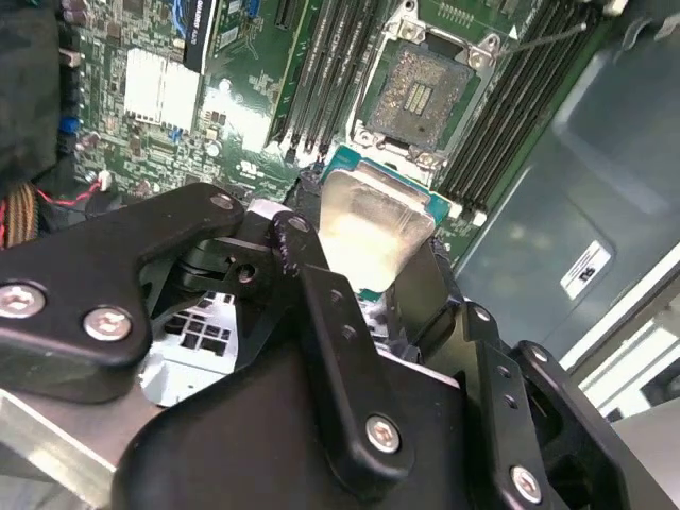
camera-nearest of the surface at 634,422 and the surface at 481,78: surface at 481,78
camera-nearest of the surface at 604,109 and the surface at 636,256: surface at 636,256
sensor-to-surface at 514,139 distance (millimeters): 289
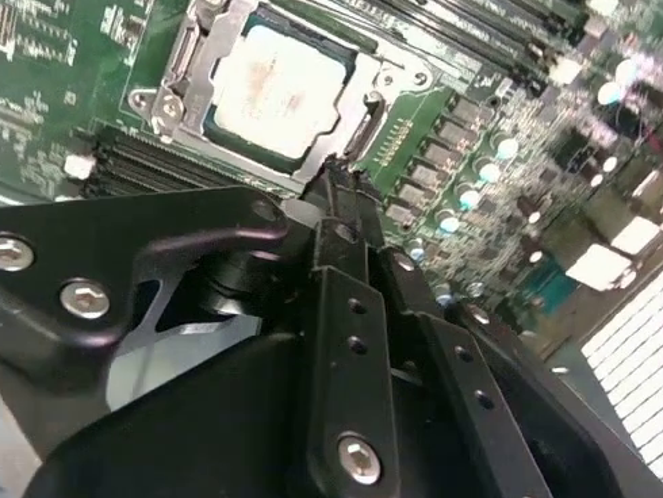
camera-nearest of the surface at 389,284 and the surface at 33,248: surface at 33,248
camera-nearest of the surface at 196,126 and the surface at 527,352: surface at 527,352
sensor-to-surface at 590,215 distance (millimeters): 235
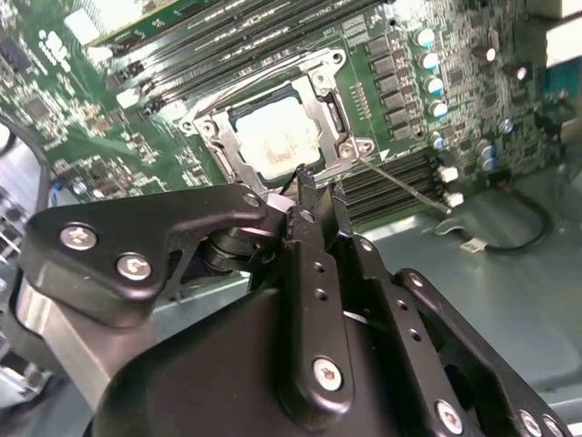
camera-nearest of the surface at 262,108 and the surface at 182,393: surface at 182,393
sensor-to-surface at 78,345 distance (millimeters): 63
